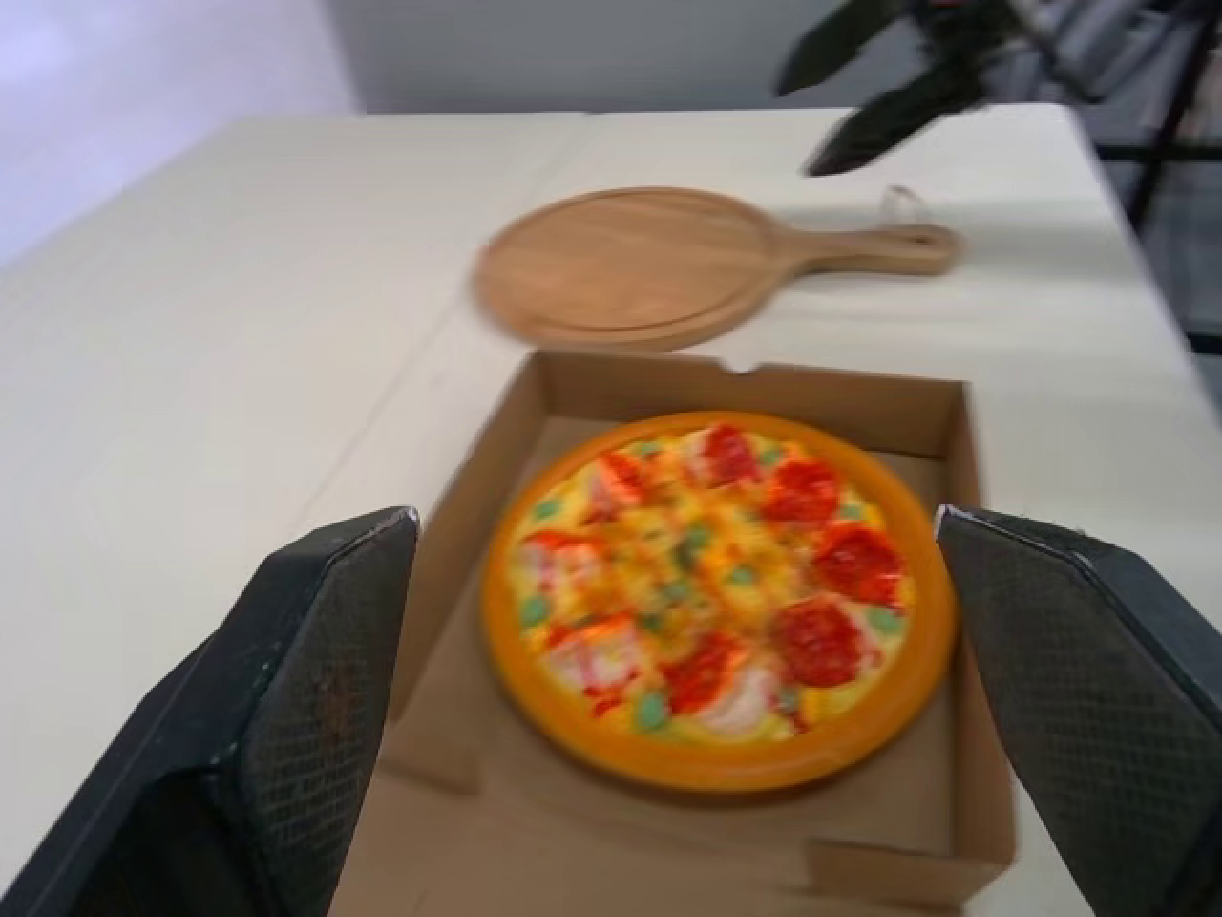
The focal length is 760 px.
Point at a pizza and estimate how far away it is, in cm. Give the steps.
Pixel: (711, 591)
Edges: (537, 666), (880, 513)
Span in pixels = √((880 − 537)² + (666 − 513)²) = 376 px
True span ≈ 14.0 cm
Depth = focal length × true span / span in pixels = 760 × 14.0 / 376 = 28.3 cm
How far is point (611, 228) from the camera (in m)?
0.50
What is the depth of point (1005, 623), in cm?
8.6
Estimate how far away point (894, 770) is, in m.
0.23
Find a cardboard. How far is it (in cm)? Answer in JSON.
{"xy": [482, 820], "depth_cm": 23.4}
